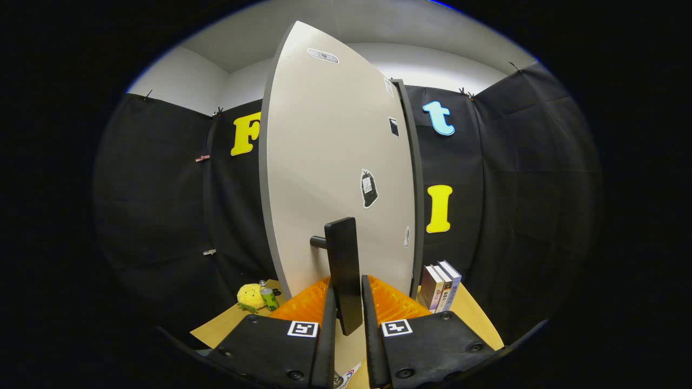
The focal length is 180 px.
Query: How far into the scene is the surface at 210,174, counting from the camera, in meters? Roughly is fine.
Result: The depth is 0.77 m.
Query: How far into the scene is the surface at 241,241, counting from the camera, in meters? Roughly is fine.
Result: The depth is 0.78 m.
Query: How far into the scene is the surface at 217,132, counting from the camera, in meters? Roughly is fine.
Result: The depth is 0.80 m.
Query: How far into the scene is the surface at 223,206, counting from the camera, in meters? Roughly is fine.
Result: The depth is 0.78 m.
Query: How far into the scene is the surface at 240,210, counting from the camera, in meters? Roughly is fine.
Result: The depth is 0.78 m.
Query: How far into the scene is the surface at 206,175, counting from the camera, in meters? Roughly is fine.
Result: The depth is 0.77 m.
